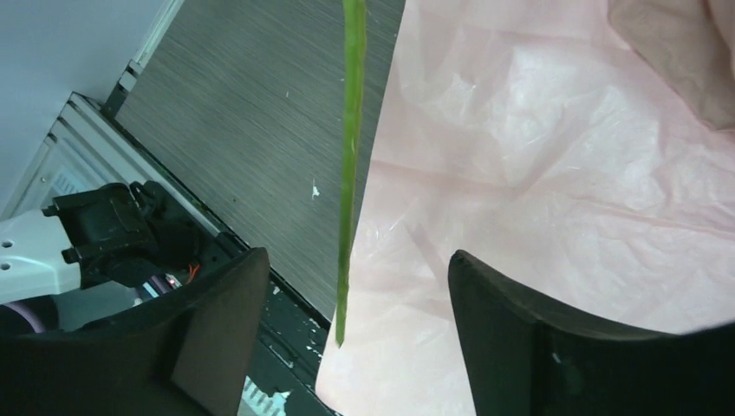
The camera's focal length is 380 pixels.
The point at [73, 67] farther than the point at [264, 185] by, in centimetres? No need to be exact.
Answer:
The point at [73, 67] is farther by 9 cm.
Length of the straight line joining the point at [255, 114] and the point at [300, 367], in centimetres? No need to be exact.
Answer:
Best guess: 29 cm.
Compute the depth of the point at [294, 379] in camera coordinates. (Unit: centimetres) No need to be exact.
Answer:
Roughly 40 cm from the viewpoint.
